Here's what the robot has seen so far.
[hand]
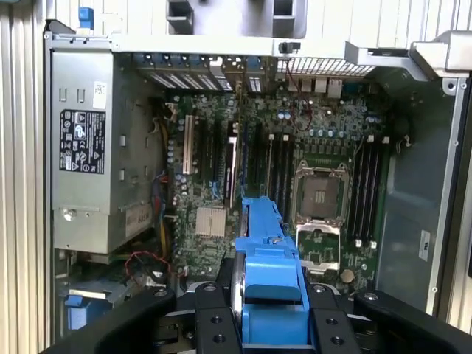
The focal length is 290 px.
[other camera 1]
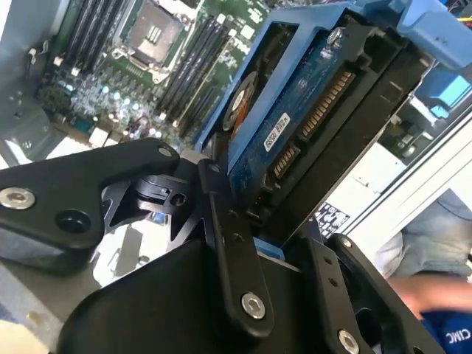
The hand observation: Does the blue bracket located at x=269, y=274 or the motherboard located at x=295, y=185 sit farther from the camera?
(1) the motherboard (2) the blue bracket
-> 1
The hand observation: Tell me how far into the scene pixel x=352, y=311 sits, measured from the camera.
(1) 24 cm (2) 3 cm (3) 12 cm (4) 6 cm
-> 3
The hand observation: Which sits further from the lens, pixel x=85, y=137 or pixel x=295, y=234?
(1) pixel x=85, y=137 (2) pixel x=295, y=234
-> 2
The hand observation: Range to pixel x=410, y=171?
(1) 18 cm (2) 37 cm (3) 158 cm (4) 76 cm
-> 2
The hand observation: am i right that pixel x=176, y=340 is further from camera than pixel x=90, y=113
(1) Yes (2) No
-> 2
